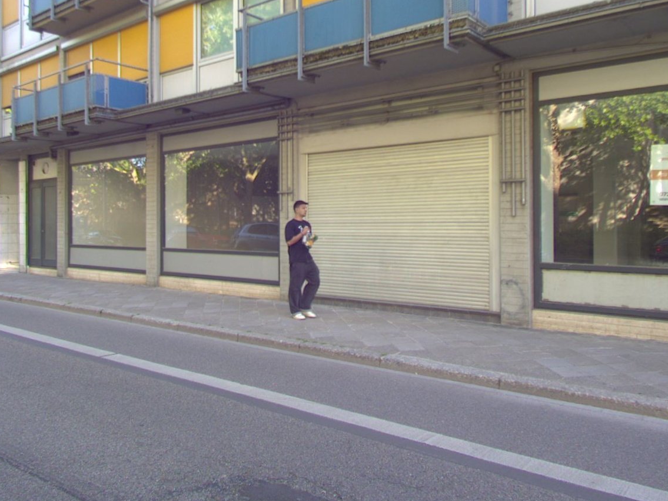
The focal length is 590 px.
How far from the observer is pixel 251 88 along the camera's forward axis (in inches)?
364

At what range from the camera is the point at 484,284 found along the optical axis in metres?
8.60

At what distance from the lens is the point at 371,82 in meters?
9.29

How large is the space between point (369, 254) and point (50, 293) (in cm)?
743

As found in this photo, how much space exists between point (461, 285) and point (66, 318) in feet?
21.8

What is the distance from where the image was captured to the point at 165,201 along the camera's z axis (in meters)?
12.8

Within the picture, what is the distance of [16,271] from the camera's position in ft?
56.6

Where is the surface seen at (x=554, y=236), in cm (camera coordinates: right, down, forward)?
(306, -20, 864)

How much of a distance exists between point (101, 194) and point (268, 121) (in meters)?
7.33

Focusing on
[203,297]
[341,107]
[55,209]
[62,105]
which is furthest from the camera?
[55,209]

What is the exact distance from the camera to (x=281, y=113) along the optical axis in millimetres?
10439

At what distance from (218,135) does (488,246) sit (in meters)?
5.88

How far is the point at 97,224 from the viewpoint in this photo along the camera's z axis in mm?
15808

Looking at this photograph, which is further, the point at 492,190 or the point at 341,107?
the point at 341,107

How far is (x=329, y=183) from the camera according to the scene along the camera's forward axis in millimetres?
10085

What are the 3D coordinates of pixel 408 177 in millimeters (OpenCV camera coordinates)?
(1134, -1099, 9211)

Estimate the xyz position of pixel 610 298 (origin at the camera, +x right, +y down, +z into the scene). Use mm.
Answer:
(3371, 562, 7720)

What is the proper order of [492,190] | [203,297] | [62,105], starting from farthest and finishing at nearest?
[62,105] → [203,297] → [492,190]

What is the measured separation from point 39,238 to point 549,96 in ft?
45.2

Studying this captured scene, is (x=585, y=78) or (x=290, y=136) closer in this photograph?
(x=585, y=78)

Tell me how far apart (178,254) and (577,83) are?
326 inches

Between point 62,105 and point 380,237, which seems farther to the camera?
point 62,105

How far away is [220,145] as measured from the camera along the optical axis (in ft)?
37.8
